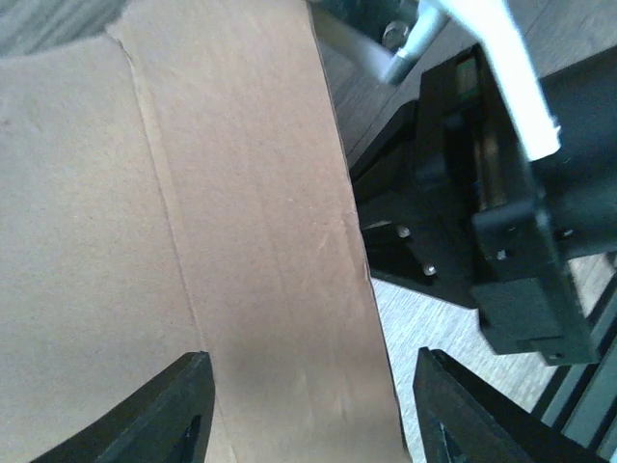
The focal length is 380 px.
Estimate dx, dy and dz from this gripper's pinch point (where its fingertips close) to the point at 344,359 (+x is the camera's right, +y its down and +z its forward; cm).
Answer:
(1.1, 1.0, 4.0)

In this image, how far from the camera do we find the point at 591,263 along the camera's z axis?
8.95 inches

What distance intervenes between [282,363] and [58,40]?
0.548ft

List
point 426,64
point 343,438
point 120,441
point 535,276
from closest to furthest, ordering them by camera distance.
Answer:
point 120,441, point 535,276, point 343,438, point 426,64

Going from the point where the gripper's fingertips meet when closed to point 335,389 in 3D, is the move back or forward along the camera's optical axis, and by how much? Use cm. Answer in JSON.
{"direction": "forward", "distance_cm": 4.0}

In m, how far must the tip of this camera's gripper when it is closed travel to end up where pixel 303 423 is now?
0.05

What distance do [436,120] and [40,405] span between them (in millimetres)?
195

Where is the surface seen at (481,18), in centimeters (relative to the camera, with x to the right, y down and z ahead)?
(3.5, -4.5, 7.7)

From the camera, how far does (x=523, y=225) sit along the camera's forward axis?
3.01 inches

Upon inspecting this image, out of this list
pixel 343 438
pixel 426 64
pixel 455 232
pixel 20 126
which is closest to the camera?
pixel 455 232

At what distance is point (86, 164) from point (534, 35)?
24.8cm

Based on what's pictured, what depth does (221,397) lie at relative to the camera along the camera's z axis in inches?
5.57

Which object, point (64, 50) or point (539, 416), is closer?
point (64, 50)

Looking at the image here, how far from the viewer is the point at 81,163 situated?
0.534 feet

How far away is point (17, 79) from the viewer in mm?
160

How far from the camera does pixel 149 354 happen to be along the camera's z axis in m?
0.17

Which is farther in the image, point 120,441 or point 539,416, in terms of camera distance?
point 539,416

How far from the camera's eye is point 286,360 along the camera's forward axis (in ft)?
0.44

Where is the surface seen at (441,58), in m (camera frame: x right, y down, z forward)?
(0.070, -0.096, 0.204)

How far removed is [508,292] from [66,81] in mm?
189

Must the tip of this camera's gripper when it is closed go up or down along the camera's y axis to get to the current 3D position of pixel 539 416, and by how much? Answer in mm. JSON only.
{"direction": "down", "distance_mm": 72}

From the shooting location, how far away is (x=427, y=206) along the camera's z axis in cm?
10.8

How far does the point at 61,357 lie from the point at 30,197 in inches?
2.77

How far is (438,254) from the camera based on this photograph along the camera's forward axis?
0.12m

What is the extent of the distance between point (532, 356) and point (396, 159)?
0.566ft

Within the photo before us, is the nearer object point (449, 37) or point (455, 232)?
point (455, 232)

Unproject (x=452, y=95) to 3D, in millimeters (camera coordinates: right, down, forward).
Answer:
(45, -45, 120)
